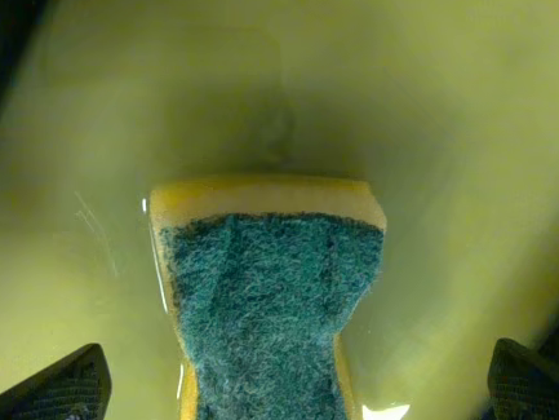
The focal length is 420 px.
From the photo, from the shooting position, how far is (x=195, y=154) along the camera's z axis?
0.11 metres

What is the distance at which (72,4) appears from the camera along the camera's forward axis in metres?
0.10

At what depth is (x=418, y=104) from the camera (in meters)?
0.11

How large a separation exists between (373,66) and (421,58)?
1.3 cm

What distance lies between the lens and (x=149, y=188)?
0.11 metres

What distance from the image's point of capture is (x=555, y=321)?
137mm

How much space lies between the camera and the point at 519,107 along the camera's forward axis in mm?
116

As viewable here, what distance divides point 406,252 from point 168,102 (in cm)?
7.8

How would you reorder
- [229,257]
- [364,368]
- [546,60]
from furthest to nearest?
1. [364,368]
2. [546,60]
3. [229,257]

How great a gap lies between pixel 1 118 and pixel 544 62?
141 mm

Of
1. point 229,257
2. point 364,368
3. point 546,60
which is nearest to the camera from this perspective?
point 229,257

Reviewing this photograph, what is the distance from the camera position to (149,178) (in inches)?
4.28

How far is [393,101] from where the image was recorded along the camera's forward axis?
0.366ft

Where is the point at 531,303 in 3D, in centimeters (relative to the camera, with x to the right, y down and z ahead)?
(8.5, 3.2, 13.6)

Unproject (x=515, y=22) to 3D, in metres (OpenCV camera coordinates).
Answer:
(0.064, -0.051, 0.110)

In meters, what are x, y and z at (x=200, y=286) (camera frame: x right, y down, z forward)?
(-0.017, 0.017, 0.092)

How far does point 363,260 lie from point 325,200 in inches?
0.64

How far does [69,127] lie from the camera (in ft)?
0.34

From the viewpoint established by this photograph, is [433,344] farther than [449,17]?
Yes

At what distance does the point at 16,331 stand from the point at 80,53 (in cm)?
7.5

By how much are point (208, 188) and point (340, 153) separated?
0.04 metres

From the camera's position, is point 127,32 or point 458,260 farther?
point 458,260
